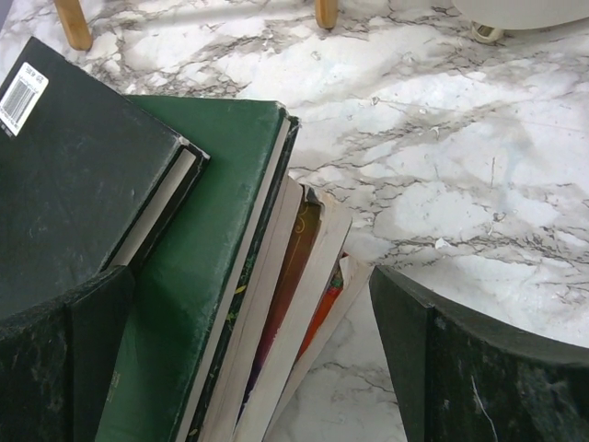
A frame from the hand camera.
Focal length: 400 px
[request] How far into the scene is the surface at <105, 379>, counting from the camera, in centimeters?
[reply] About 11.8 centimeters from the camera.
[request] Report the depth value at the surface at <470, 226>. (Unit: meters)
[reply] Its depth is about 0.298 meters.
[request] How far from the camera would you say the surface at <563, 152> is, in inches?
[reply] Its depth is about 11.3 inches.
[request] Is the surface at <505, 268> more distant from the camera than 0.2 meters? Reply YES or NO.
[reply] YES
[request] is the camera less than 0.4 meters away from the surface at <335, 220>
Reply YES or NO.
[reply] YES
